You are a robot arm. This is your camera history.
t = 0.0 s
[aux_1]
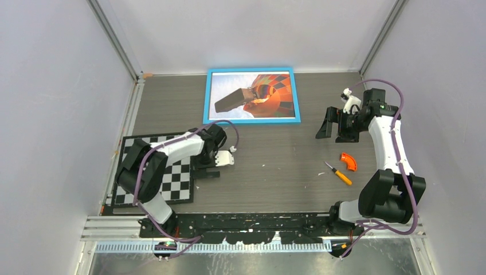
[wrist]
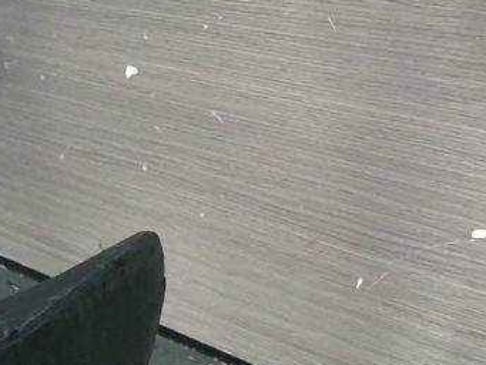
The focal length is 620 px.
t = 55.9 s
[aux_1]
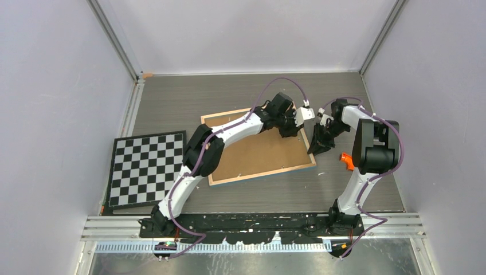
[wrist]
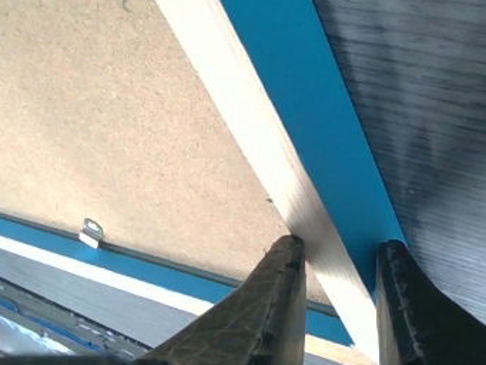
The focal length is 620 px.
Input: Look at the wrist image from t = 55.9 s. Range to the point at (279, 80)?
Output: It's about 10.8 centimeters away.
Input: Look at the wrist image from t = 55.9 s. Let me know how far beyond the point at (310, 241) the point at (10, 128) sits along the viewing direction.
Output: The point at (10, 128) is 7.6 centimeters farther back.
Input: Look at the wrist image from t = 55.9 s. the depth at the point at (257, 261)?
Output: Estimated at 18.9 centimeters.
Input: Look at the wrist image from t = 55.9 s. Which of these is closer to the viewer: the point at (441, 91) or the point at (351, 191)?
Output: Pretty sure it's the point at (441, 91).
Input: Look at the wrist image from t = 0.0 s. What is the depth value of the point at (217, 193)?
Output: 38.4 centimeters from the camera.
